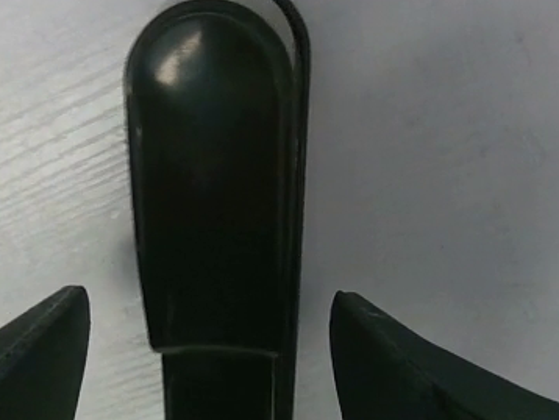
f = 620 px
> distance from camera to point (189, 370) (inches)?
5in.
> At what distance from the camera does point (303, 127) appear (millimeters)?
151mm.
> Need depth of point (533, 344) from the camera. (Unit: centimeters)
17cm.
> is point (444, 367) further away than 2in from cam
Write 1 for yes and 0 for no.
1
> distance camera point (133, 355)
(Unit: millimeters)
170mm.
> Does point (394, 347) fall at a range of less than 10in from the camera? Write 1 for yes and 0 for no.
1
